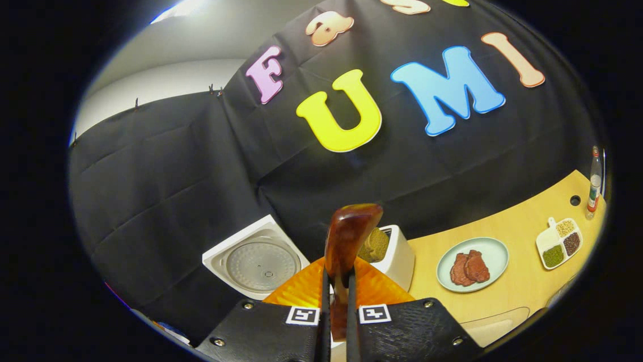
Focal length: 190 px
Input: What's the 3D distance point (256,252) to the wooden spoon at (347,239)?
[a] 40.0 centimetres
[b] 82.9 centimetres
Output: a
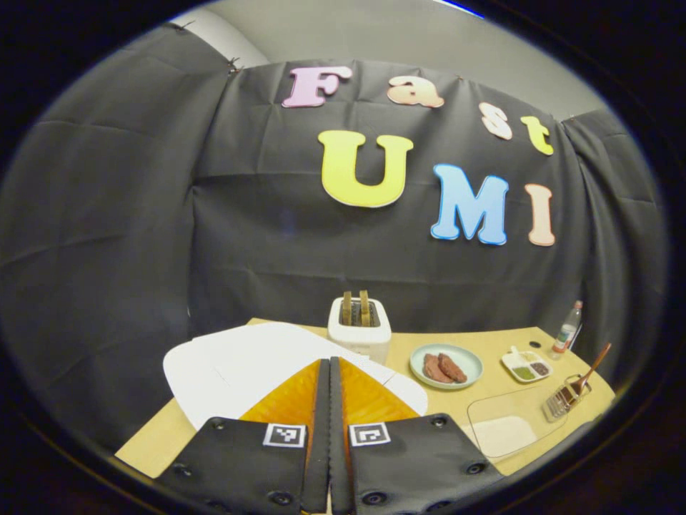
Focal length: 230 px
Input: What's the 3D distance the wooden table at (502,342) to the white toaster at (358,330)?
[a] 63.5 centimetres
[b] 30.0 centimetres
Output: a
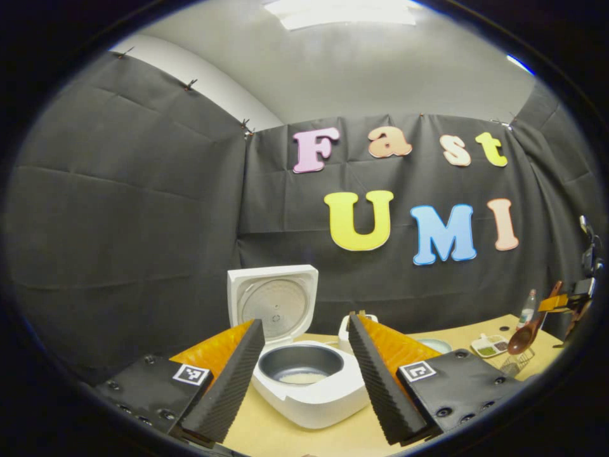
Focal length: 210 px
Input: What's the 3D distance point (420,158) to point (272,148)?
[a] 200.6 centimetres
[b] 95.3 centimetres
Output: b
